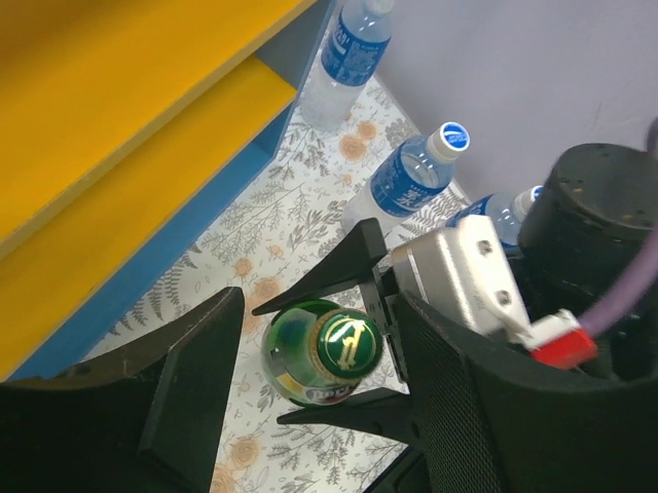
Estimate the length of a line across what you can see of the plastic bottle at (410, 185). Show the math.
Real size ~ 5.9 cm
Edges: (385, 160), (427, 202)
Size in pixels = sqrt((427 - 385)**2 + (202 - 160)**2) = 59 px
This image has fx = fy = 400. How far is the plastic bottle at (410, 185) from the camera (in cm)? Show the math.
Depth = focal length * real size / size in pixels = 400 * 5.9 / 59 = 40.0 cm
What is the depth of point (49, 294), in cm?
27.7
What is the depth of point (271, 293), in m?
0.471
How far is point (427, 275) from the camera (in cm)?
14.6
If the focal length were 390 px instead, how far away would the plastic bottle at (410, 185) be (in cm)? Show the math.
Depth = focal length * real size / size in pixels = 390 * 5.9 / 59 = 39.0 cm
